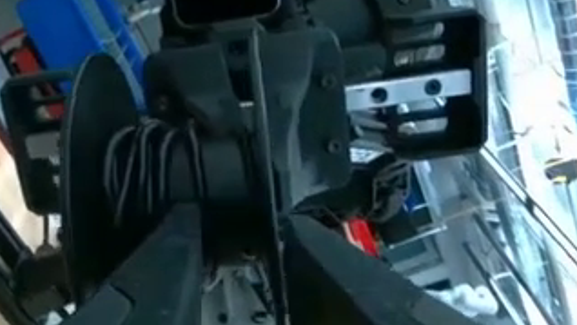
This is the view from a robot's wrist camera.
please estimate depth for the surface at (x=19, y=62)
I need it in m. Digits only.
1.891
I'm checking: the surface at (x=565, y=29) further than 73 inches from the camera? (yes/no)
yes
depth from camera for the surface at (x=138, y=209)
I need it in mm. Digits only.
119
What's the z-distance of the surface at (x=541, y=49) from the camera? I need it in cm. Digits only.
456.7
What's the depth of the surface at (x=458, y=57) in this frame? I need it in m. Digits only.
0.238
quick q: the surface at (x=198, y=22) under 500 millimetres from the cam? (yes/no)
yes
